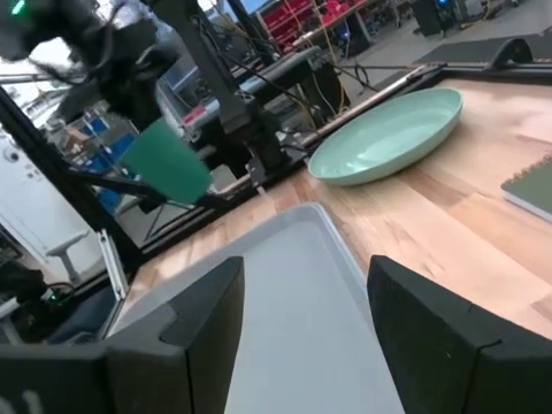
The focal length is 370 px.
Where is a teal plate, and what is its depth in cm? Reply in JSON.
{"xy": [395, 133], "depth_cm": 63.8}
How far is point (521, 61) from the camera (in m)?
0.570
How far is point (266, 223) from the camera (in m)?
0.578
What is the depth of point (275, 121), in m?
0.731
